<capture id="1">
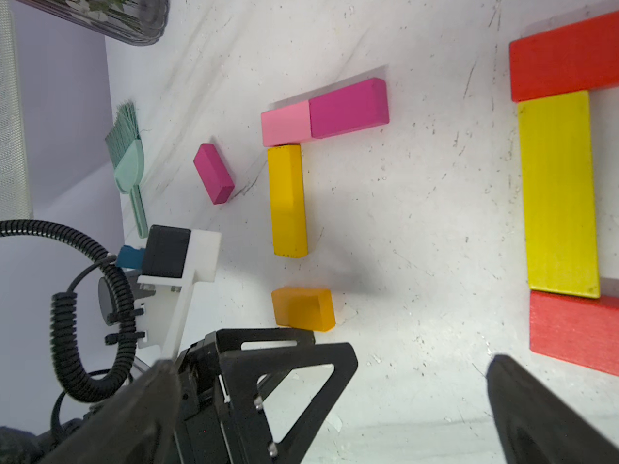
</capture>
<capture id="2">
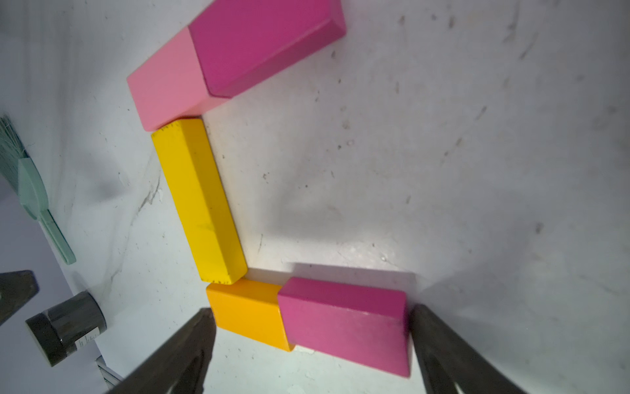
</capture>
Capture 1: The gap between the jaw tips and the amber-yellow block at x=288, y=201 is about 192 millimeters.
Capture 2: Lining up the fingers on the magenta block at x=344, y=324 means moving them 14 millimeters right and 5 millimeters down.
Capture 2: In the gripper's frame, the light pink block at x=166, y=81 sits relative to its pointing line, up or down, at 85 millimeters up.
